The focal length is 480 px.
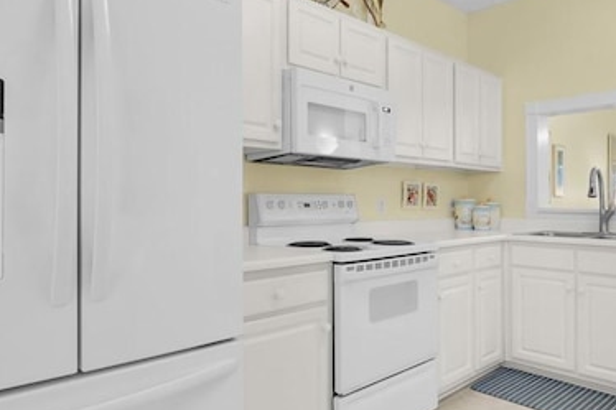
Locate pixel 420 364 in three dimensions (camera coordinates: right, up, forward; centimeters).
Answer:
(58, -83, 251)

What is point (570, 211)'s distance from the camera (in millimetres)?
3521

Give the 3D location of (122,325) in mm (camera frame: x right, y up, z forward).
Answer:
(-423, -275, 1106)

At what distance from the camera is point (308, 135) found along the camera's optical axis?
96.4 inches

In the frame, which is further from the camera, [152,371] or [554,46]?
[554,46]

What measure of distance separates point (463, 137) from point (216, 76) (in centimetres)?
265

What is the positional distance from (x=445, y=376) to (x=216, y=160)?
213 centimetres

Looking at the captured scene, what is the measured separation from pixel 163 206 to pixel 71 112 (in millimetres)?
293

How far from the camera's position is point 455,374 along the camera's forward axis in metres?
2.87

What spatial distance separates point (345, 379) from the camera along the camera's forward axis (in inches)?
83.2

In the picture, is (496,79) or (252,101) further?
(496,79)

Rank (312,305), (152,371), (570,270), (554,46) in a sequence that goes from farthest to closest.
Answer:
(554,46) > (570,270) > (312,305) > (152,371)

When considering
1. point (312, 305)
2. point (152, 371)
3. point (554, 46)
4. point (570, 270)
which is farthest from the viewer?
point (554, 46)

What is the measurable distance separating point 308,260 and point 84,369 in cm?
110

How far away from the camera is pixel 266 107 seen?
2.34 meters

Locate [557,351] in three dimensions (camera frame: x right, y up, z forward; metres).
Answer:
(1.59, -0.94, 3.08)

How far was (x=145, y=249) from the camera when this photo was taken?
44.9 inches

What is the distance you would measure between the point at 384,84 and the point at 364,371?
1686mm

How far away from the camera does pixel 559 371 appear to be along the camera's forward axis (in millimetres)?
3084

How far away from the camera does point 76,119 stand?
3.36ft

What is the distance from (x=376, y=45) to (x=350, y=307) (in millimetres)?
1623

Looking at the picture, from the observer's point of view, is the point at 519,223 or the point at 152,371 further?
the point at 519,223

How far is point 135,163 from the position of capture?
44.2 inches
